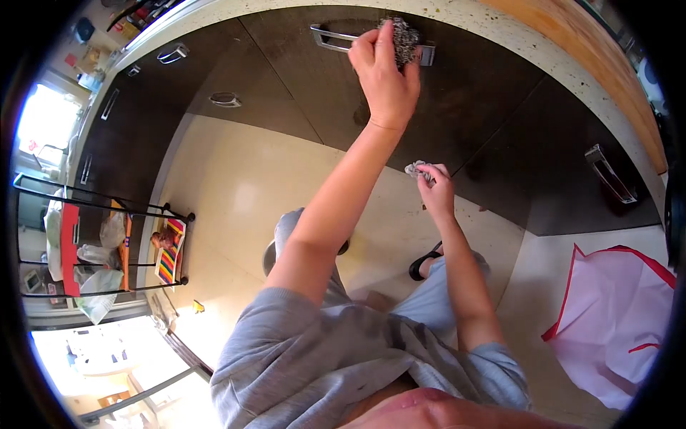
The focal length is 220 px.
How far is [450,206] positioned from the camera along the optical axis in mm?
387

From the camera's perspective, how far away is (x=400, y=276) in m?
0.83

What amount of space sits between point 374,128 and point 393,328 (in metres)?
0.28

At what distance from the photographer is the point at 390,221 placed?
0.89 metres

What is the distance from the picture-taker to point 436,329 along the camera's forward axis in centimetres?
40.0

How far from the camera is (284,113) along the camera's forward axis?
0.71 meters

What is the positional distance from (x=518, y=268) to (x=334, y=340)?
0.88 meters

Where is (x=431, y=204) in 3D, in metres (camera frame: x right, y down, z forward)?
(0.160, -0.028, 0.395)

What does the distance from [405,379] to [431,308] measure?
276 mm

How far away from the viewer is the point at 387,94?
8.26 inches

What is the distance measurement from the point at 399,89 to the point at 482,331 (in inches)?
14.32

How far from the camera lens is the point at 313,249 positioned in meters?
0.27

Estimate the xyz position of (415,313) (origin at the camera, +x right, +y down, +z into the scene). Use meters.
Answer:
(0.153, 0.213, 0.444)

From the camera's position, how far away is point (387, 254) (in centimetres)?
87.6

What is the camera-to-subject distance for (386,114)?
9.33 inches

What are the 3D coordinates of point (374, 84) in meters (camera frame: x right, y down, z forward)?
(0.030, -0.148, 0.208)
